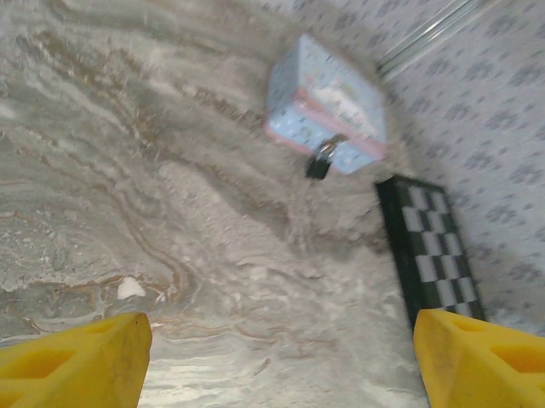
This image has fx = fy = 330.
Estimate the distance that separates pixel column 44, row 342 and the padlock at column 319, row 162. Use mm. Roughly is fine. 417 millimetres
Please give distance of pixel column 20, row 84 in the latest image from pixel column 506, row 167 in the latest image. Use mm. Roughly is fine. 714 millimetres
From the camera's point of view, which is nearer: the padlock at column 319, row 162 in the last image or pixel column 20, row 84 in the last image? pixel column 20, row 84 in the last image
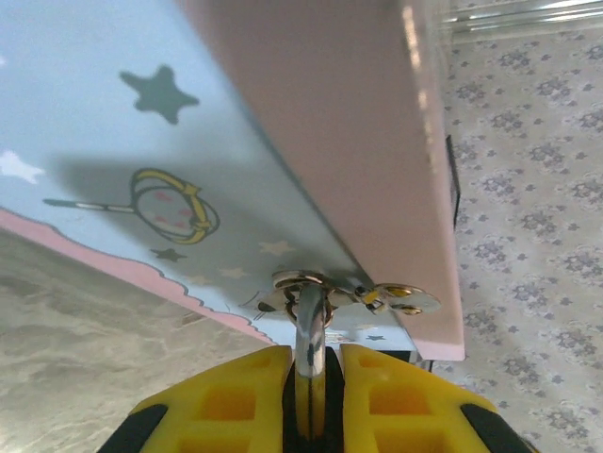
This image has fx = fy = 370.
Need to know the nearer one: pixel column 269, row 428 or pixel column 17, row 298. pixel column 269, row 428
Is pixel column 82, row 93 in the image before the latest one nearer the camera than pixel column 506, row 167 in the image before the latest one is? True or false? true
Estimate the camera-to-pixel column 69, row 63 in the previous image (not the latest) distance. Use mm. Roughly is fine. 309 millimetres
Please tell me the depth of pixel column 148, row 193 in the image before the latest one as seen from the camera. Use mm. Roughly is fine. 315 millimetres
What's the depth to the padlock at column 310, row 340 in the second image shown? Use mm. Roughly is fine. 69 millimetres
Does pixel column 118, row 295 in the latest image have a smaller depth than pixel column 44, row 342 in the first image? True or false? false
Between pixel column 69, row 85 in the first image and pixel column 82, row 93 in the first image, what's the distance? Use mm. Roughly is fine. 12 millimetres
